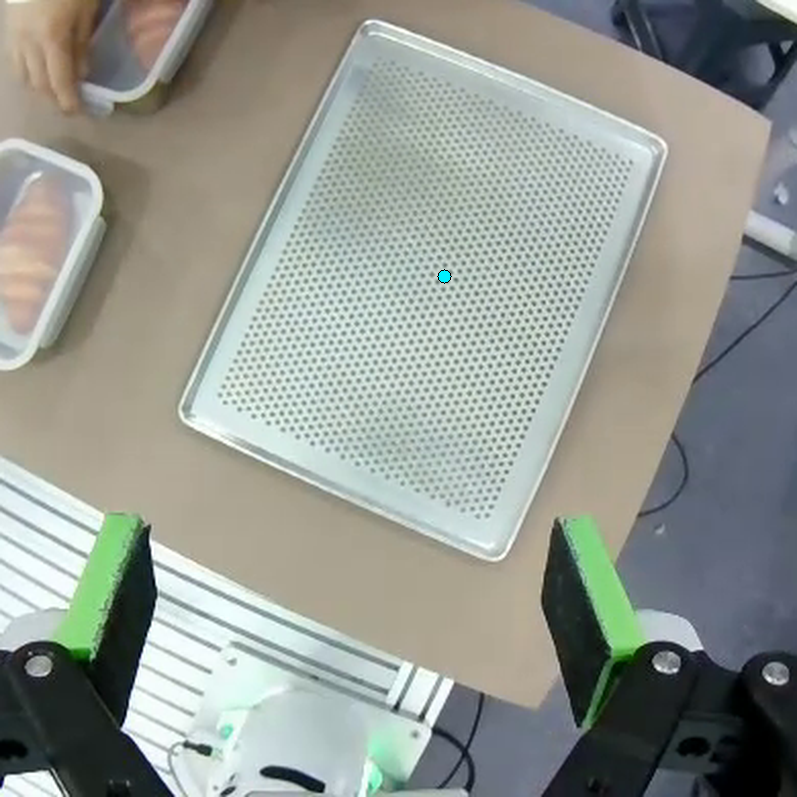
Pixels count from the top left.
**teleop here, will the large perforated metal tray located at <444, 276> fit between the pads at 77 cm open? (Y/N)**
Y

